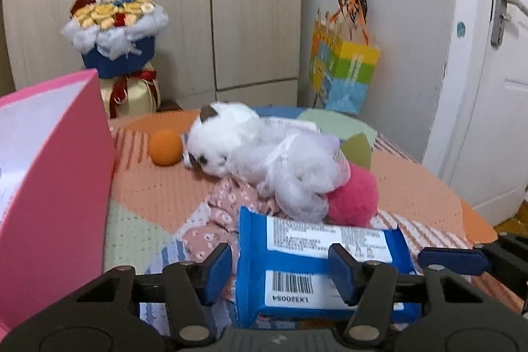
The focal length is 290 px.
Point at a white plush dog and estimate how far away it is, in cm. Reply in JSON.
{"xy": [223, 127], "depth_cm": 24.6}
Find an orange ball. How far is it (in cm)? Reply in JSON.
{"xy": [165, 149], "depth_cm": 29.6}
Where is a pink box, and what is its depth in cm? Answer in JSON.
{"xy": [40, 148], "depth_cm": 11.9}
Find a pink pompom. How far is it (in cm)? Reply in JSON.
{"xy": [352, 204], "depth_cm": 21.6}
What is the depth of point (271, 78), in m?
1.064
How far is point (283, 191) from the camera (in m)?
0.198
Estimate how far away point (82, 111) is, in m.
0.198
